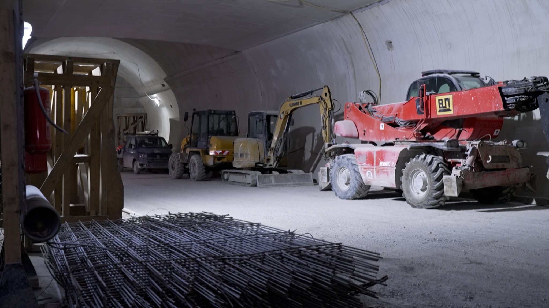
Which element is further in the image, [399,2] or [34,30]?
[34,30]

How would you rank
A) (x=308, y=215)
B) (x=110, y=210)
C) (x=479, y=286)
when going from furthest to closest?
1. (x=308, y=215)
2. (x=110, y=210)
3. (x=479, y=286)

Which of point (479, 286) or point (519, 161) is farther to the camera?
point (519, 161)

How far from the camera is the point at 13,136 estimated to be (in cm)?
324

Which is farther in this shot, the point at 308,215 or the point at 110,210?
the point at 308,215

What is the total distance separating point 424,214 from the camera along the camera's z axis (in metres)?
8.49

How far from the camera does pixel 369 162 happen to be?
1037 centimetres

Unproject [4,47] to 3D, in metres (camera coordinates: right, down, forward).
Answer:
(-1.70, -0.67, 3.25)

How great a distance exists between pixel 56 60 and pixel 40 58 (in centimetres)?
18

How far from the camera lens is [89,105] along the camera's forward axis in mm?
6969

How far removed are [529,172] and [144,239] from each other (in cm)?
707

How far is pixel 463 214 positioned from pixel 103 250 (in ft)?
19.6

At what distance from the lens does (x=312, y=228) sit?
7180mm

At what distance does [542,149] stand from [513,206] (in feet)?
4.23

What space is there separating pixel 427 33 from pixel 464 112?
10.4 feet

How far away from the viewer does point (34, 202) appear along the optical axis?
11.7 feet

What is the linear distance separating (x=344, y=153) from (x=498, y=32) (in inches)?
162

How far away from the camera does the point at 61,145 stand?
659 cm

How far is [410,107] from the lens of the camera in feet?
33.3

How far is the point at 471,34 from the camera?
1066 centimetres

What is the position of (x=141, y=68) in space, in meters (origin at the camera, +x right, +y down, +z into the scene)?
(-6.75, -4.36, 26.14)

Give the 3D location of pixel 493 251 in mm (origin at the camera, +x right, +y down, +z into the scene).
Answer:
(2402, 1075, 5652)

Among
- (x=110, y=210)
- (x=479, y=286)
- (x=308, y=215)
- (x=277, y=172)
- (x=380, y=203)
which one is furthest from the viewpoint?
(x=277, y=172)
